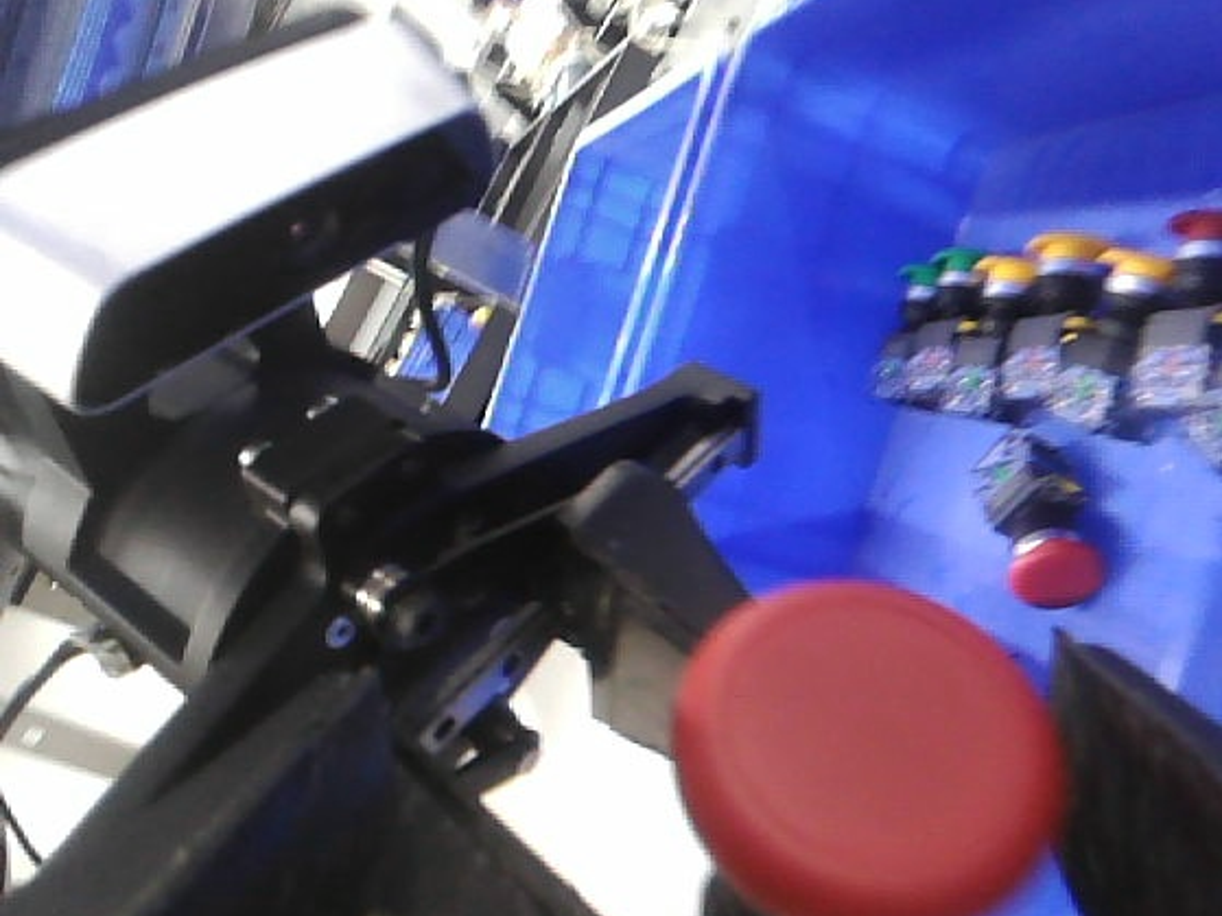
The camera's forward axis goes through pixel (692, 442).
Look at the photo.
The camera defines the axes x right, y down, z forward. What's the position of the red button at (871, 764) relative to it in centimetres?
=> [1.7, 3.1, 10.3]
